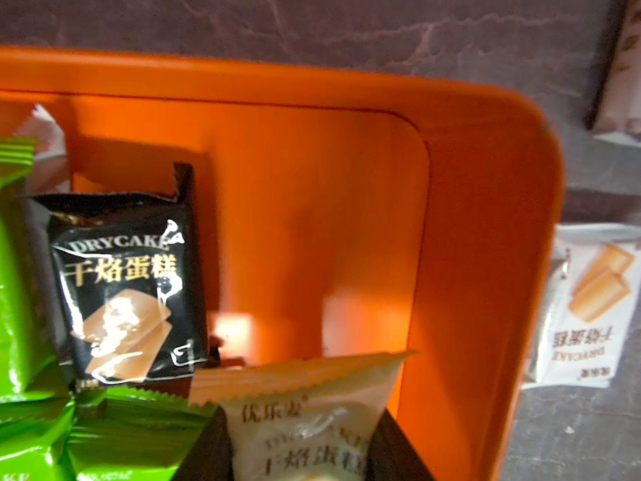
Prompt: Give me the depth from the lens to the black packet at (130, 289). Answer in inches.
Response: Estimated at 3.8 in.

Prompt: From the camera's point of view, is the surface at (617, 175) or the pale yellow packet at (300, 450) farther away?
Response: It would be the surface at (617, 175).

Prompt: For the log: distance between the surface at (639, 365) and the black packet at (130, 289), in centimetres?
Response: It's about 25.2 cm.

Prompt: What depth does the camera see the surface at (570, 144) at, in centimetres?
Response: The camera is 13.7 cm from the surface at (570, 144).

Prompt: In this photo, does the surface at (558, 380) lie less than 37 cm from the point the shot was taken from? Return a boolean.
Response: true

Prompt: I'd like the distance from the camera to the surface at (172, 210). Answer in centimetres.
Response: Around 9.4 cm.

